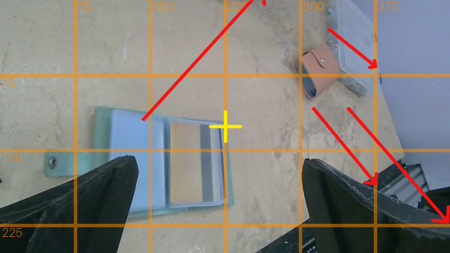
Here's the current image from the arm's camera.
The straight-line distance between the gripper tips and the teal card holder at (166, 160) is 17 cm.
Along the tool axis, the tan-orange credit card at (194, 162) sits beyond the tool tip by 9 cm.
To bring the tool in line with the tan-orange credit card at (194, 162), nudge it left.
